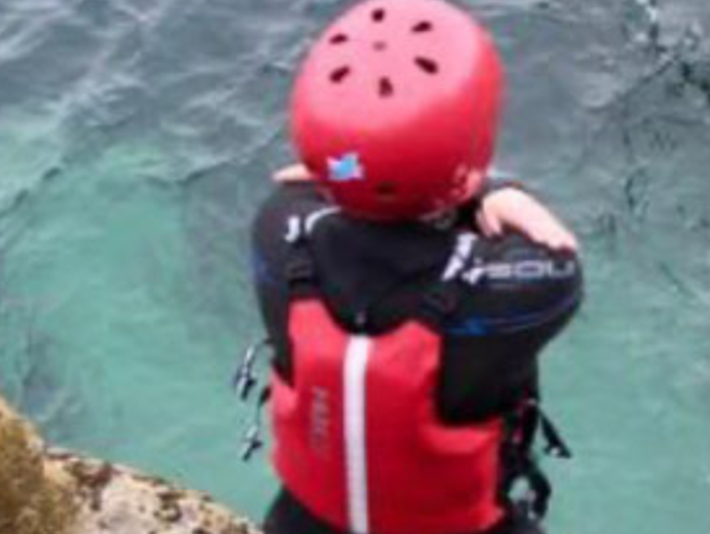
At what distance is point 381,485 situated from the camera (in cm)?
466

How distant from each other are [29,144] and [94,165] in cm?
76

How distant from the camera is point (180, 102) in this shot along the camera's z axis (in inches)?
570

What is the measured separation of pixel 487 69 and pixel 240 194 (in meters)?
8.72

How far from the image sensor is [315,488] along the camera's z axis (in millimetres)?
4803

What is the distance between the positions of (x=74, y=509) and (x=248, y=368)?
2.87 meters

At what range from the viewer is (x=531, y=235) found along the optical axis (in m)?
4.50

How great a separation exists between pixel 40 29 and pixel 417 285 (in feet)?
39.5

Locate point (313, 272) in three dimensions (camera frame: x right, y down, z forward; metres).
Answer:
(-0.11, 0.02, 4.55)

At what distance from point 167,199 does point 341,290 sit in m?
8.86

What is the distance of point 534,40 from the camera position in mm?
14401

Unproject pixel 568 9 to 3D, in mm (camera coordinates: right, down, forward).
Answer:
(1940, -2343, 14732)

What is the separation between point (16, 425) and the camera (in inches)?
312

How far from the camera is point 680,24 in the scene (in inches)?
561

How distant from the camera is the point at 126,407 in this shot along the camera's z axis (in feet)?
36.8

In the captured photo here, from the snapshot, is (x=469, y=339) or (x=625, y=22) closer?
(x=469, y=339)

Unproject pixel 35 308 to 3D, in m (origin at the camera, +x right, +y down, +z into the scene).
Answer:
(-2.31, 0.32, 12.37)

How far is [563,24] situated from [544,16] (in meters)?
0.22

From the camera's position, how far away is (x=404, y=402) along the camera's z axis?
447 cm
